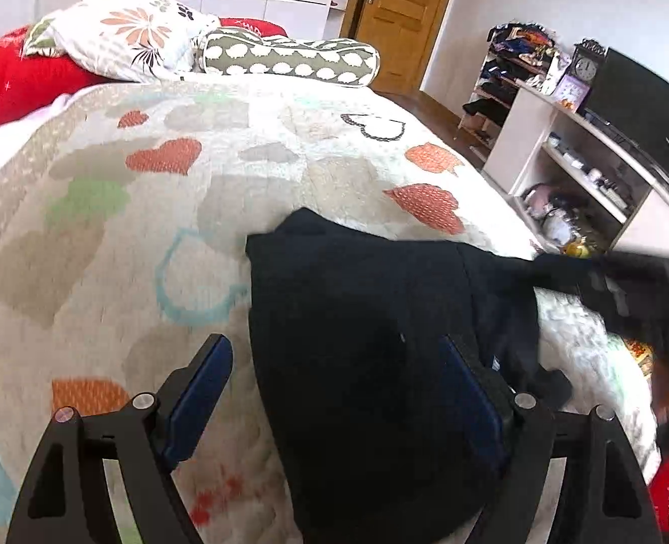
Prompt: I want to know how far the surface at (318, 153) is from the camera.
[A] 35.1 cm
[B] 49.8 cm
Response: [A]

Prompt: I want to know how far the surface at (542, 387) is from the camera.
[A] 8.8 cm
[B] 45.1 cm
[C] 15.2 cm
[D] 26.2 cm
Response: [C]

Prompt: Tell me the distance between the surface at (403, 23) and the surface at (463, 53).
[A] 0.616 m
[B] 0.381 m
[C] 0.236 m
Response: [A]

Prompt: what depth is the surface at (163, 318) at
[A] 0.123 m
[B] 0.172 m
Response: [B]

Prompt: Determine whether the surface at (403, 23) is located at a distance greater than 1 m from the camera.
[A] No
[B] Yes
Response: [B]

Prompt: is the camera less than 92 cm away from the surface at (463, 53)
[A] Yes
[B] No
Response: [B]

